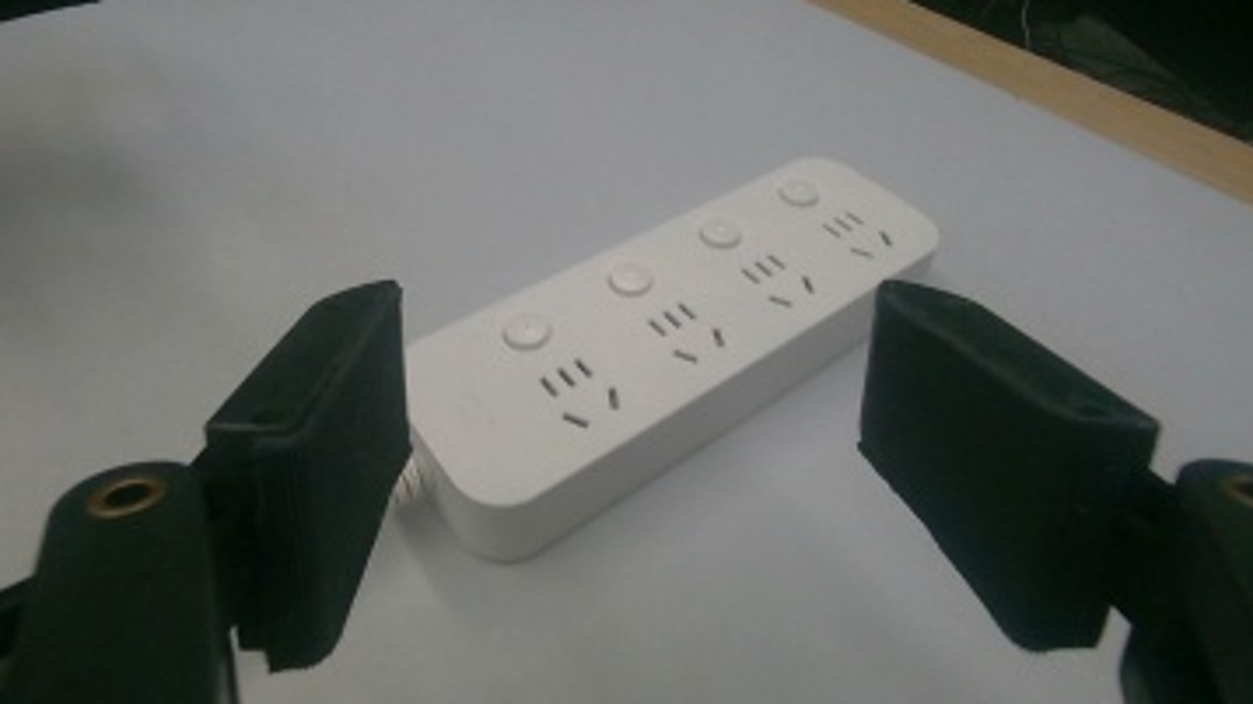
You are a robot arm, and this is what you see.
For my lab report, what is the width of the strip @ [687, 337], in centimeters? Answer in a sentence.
A grasp on the strip @ [687, 337] requires a jaw opening of about 7.3 centimeters.
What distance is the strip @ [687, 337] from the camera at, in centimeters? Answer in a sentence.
The strip @ [687, 337] lies at roughly 24.4 centimeters from the camera.
